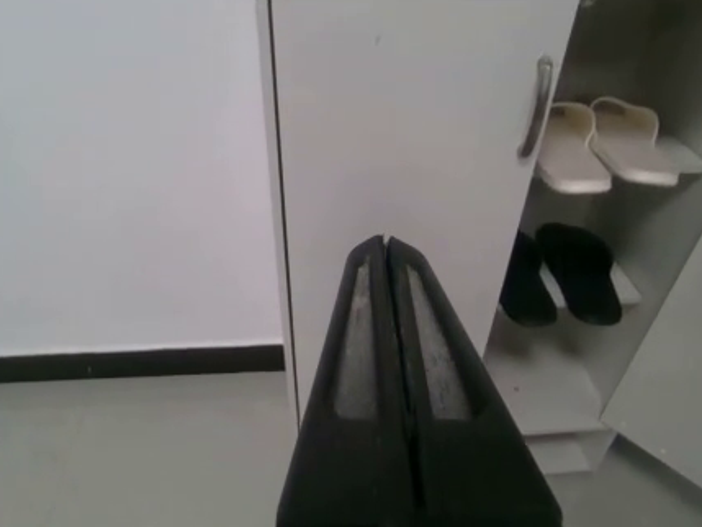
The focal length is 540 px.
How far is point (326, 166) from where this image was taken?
468 millimetres

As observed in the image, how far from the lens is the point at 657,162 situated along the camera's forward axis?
1.853 ft

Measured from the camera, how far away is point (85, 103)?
68.9 centimetres

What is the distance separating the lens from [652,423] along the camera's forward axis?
74.4 cm

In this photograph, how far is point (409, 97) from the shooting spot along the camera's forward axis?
0.44 m

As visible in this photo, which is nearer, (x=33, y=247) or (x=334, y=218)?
(x=334, y=218)

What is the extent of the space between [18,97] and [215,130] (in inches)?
9.77

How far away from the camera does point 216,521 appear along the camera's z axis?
82.0 centimetres

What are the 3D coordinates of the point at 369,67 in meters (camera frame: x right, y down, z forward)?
(0.013, -0.152, 0.420)

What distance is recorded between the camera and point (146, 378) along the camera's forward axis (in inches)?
39.47

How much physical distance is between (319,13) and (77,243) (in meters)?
0.61

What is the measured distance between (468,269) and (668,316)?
28.6cm

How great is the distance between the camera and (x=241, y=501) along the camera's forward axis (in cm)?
84.4

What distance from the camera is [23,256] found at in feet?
2.70

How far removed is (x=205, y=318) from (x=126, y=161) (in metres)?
0.32

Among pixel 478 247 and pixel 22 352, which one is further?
pixel 22 352

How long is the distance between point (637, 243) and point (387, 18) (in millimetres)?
521

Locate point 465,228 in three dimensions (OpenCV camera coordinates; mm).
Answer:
(113, -35, 535)

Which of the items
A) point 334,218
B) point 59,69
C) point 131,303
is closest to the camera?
point 334,218

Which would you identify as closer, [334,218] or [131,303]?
[334,218]

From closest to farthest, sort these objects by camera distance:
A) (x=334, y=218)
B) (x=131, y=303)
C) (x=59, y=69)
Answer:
(x=334, y=218) → (x=59, y=69) → (x=131, y=303)

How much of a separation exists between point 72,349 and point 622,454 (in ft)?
3.30

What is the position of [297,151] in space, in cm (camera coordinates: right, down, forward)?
(-4.7, -9.5, 45.5)
